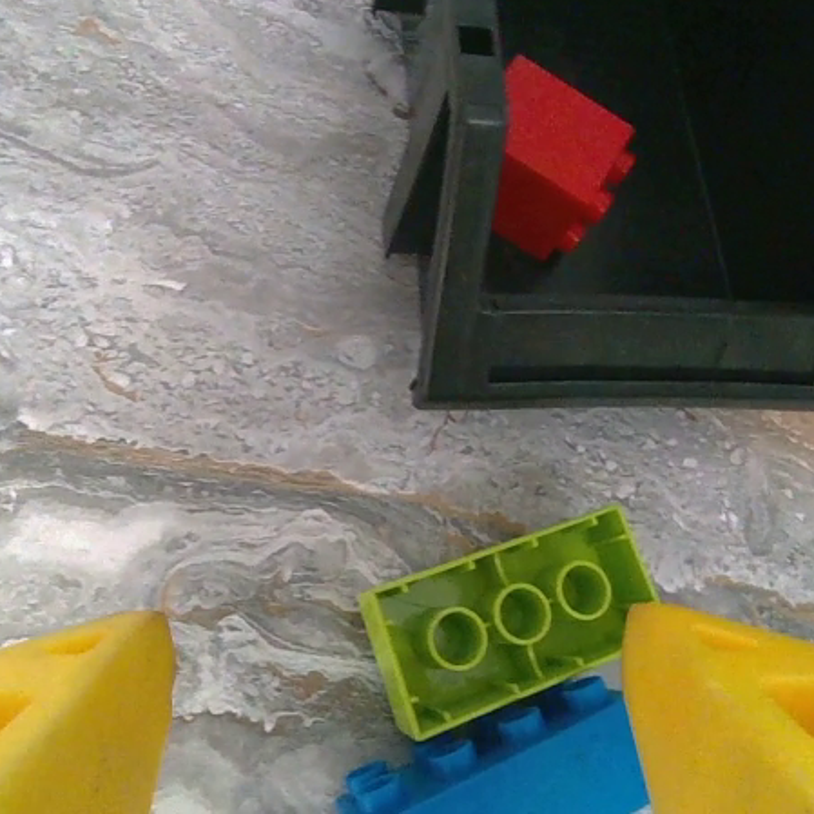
Ranked by vertical place in the image, with rank 1 nearest the top edge, which of the upside-down yellow-green lego located at (510, 624) or the blue lego located at (503, 775) has the lower-numbered rank?
the upside-down yellow-green lego
If you counted objects on each side of the photo's vertical midline, which side's count, left or right, would include the black bin located at (629, 334)?
right
